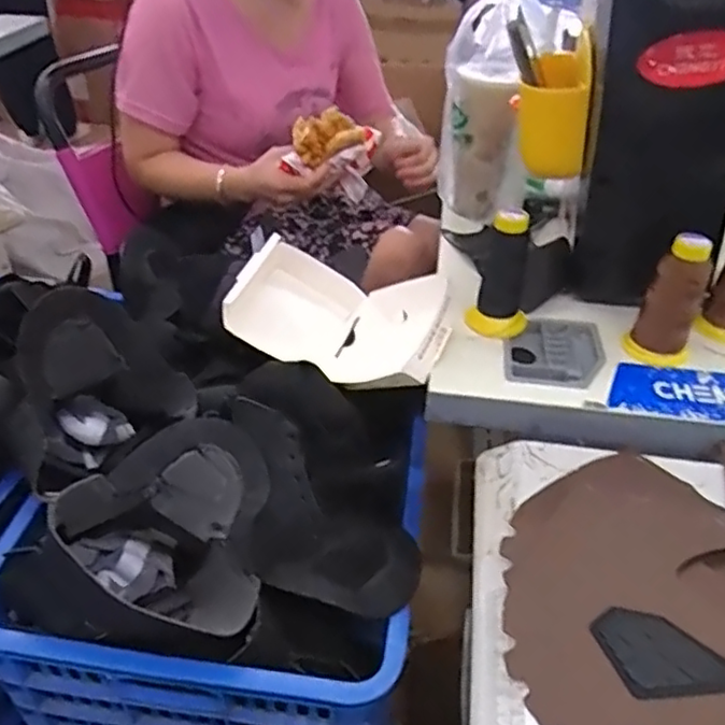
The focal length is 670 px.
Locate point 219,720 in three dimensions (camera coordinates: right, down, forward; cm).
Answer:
(-13.6, 34.1, 63.1)

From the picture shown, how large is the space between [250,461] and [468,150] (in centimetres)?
47.2

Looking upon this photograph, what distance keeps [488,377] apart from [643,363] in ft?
0.51

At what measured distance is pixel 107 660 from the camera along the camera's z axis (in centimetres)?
57.9

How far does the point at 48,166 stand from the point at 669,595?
1839 millimetres

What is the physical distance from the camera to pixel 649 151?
61.6 cm

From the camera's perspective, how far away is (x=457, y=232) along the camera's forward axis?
853 mm

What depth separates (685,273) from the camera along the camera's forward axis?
0.61m

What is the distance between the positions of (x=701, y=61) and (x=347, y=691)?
1.944 ft

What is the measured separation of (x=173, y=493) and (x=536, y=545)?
31.4cm

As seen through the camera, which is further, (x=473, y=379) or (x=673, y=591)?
(x=473, y=379)

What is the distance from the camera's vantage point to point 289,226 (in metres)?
1.02

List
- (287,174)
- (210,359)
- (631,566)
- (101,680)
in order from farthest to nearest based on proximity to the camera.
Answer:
1. (287,174)
2. (210,359)
3. (101,680)
4. (631,566)

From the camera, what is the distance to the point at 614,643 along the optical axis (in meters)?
0.43

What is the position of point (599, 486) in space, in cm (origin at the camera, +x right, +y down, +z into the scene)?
(18.5, 9.7, 52.6)

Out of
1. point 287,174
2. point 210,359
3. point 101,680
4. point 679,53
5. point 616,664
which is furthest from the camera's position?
point 287,174

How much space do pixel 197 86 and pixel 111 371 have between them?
0.48 metres

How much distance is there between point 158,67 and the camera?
0.91 meters

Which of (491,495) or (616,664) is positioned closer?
(616,664)

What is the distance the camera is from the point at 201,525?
0.60 m

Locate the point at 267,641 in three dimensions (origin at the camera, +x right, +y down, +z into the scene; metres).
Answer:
(-0.106, 0.310, 0.738)

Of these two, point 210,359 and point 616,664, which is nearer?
point 616,664

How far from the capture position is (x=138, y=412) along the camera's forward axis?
728mm
